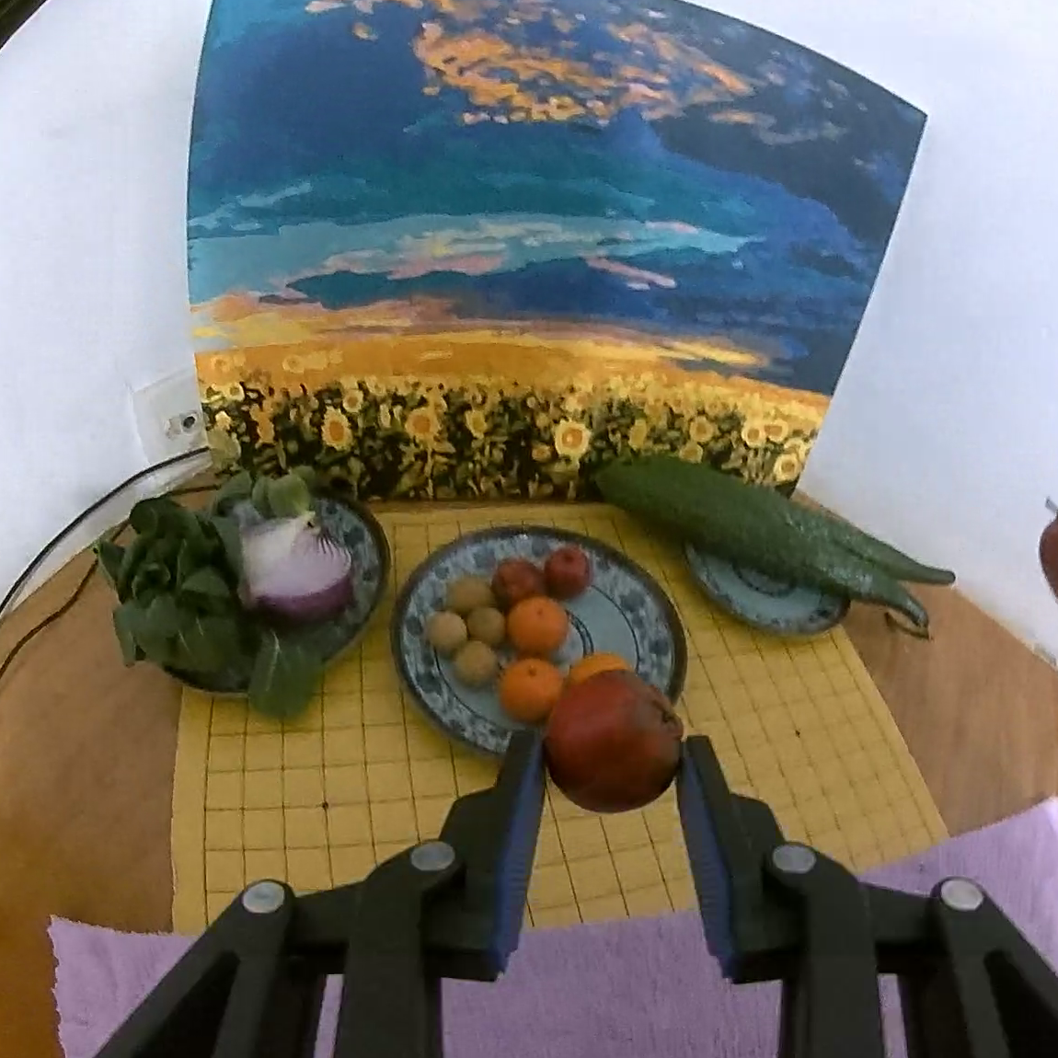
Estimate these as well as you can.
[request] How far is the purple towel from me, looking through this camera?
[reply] Somewhere near 0.199 meters.
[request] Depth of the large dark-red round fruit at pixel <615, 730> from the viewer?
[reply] It's 0.110 meters away.
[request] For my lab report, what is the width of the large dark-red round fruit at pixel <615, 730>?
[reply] Close to 0.028 meters.
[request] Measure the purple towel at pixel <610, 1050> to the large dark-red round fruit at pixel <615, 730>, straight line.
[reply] ~0.198 meters
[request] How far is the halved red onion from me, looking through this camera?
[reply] Its depth is about 0.276 meters.
